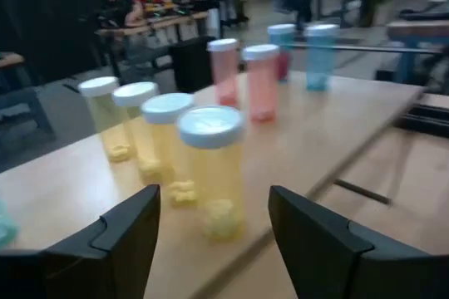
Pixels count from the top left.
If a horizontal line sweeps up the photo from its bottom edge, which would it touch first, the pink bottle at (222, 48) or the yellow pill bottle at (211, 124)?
the yellow pill bottle

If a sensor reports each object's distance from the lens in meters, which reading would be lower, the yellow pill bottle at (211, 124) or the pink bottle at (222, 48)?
the yellow pill bottle

